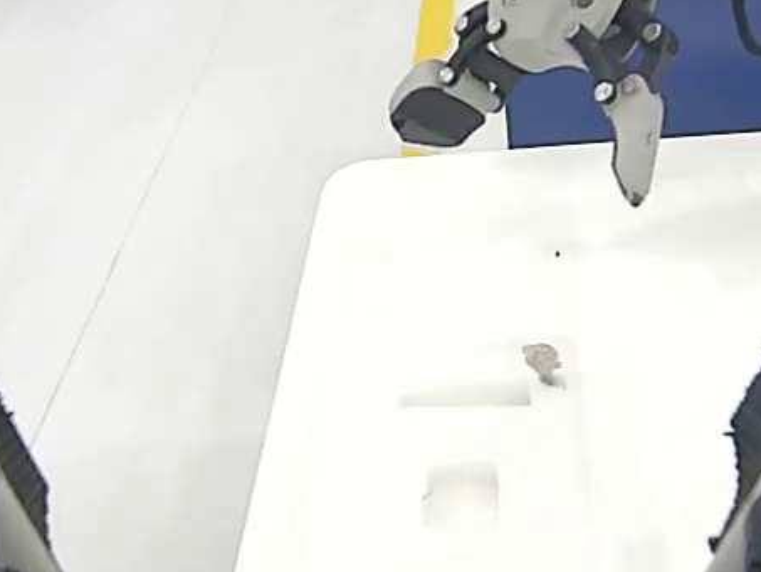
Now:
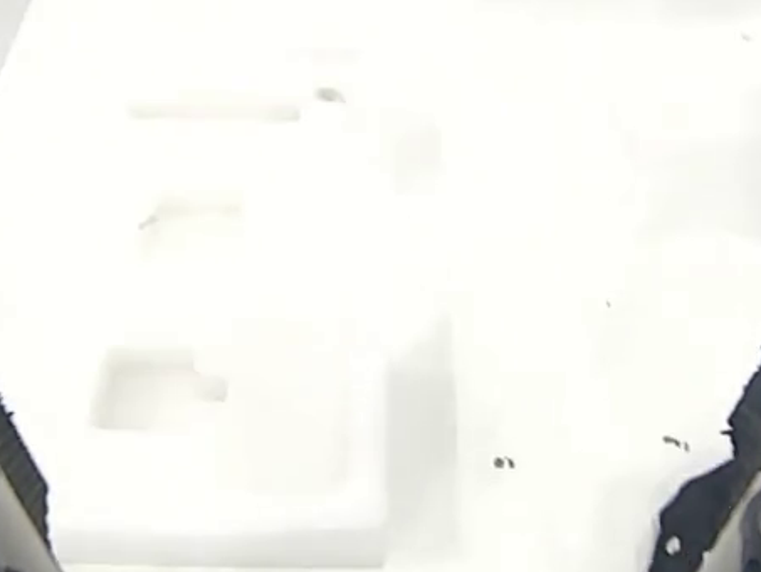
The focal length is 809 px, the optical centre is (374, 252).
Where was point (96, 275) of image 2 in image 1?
[391, 545]
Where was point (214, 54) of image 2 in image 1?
[449, 348]
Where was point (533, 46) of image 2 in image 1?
[705, 319]
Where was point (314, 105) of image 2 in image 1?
[540, 387]
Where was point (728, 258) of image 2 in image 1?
out of view
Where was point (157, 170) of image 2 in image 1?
[423, 455]
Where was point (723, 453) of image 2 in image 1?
out of view
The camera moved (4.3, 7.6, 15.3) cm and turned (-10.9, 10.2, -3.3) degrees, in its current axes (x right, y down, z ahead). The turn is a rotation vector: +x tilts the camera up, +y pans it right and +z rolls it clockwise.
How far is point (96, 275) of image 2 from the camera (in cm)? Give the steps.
Match in image 1: (391, 545)
Lens distortion: small
Corrected for the turn = (391, 545) rotated by (10.9, -10.2, 3.3) degrees = (236, 379)
Shift in x = 236 - 96 = 140 px
Pixels from centre = 236 - 374 = -138 px
Depth = (focal length × move right - pixels from centre × move ahead) / shift = (809 × 4.3 - (-138) × 15.3) / 140 = (3478.7 - (-2111.4)) / 140 = 5590.1 / 140 = 39.9 cm
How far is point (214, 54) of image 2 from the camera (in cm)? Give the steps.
Match in image 1: (449, 348)
Lens distortion: small
Corrected for the turn = (449, 348) rotated by (10.9, -10.2, 3.3) degrees = (303, 193)
Shift in y = 193 - 54 = 139 px
Pixels from centre = 193 - 252 = -59 px
Depth = (focal length × move down - pixels from centre × move ahead) / shift = (809 × 7.6 - (-59) × 15.3) / 139 = (6148.4 - (-902.7)) / 139 = 7051.1 / 139 = 50.7 cm
